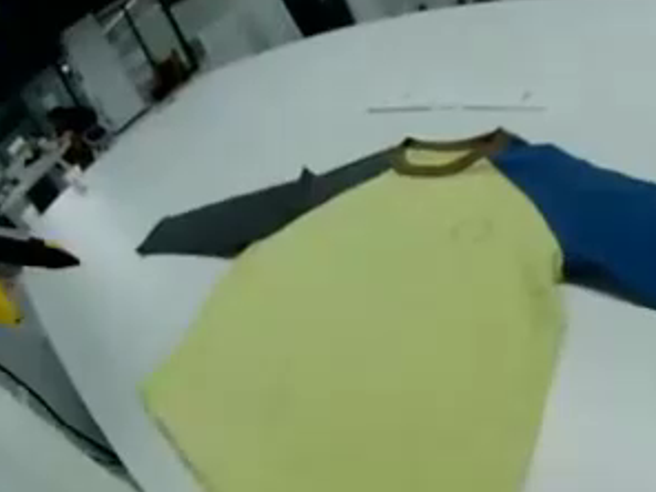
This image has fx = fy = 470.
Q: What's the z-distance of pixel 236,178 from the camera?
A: 75.1 cm.
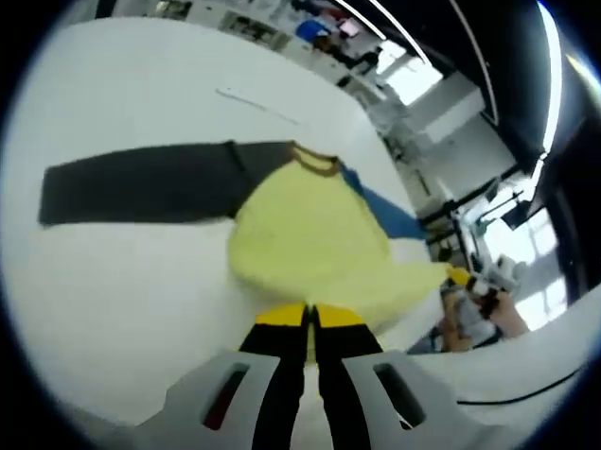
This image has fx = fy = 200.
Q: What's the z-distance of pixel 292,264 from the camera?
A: 26.9 cm.
